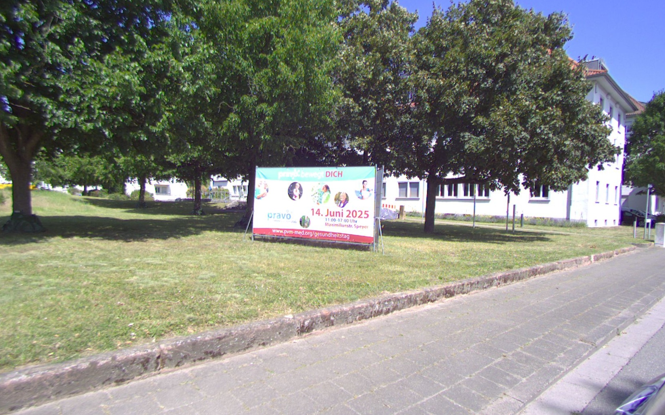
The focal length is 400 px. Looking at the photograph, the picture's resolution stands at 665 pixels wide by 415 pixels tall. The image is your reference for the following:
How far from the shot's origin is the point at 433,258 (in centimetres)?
838

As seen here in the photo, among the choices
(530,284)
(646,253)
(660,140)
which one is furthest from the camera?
(660,140)

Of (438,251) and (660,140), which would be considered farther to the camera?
(660,140)

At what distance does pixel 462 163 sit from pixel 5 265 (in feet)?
44.4

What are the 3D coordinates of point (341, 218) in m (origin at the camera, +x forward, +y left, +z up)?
(9.68, -0.20, -0.26)

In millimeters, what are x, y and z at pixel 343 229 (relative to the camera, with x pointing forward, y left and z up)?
(9675, -260, -512)

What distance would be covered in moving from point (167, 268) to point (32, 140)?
8.03 meters

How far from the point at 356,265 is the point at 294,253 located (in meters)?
1.75

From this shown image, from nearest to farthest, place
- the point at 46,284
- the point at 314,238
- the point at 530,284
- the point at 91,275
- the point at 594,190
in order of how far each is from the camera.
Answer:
the point at 46,284, the point at 91,275, the point at 530,284, the point at 314,238, the point at 594,190

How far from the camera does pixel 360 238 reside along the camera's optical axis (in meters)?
9.51

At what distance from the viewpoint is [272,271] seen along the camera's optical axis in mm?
6368

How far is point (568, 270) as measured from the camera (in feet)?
31.3

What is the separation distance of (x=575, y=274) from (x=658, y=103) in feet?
122

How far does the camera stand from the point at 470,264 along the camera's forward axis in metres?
7.82

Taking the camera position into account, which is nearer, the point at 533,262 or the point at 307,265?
the point at 307,265

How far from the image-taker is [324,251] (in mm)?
9120

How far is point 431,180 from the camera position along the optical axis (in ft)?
63.4

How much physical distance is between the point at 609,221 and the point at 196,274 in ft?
121

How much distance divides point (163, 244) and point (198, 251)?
1.43 m

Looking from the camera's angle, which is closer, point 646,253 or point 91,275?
point 91,275

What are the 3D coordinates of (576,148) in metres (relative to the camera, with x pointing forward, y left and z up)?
(14.19, -8.29, 1.92)

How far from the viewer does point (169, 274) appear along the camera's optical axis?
5.70 metres

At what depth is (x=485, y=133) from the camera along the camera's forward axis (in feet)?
47.3
